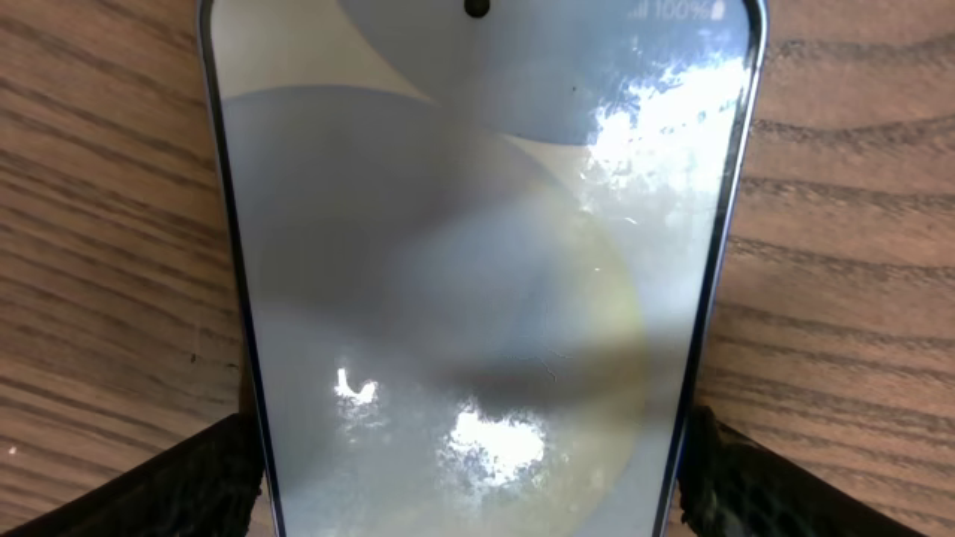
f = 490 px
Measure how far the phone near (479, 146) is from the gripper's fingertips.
2.2in.
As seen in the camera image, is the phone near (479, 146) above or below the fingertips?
Above.
